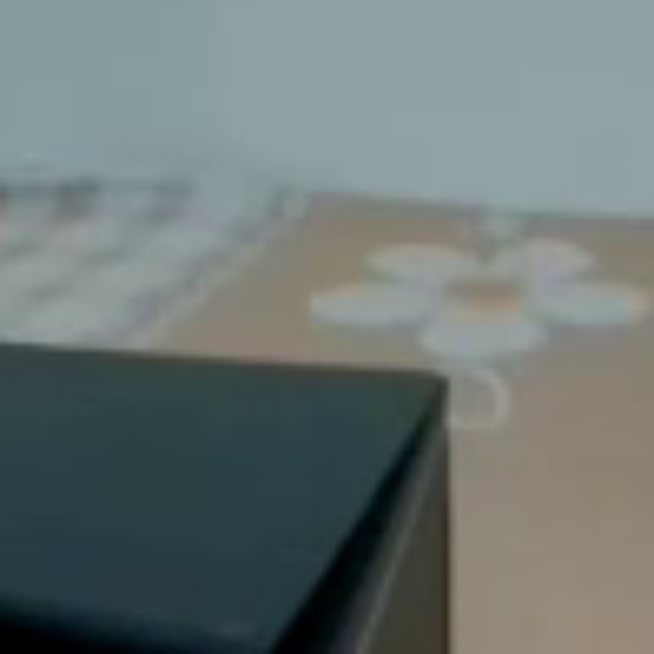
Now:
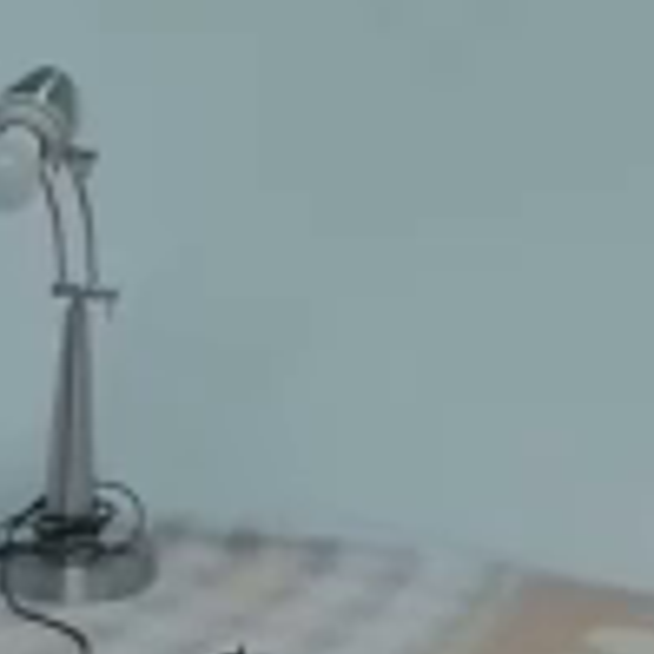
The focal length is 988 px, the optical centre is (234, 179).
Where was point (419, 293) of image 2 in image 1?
out of view
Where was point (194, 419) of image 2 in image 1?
out of view
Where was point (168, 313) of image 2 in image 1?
out of view
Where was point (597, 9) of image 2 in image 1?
out of view
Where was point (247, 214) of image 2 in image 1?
out of view
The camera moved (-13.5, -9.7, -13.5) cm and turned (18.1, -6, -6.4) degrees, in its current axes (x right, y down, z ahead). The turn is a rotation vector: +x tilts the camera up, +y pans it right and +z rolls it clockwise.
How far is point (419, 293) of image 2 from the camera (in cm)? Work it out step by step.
Same point in image 1: out of view, so can't triangulate
Depth by eye ~ 89.2 cm
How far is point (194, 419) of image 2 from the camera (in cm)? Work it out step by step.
Same point in image 1: out of view, so can't triangulate
Depth by eye ~ 98.2 cm
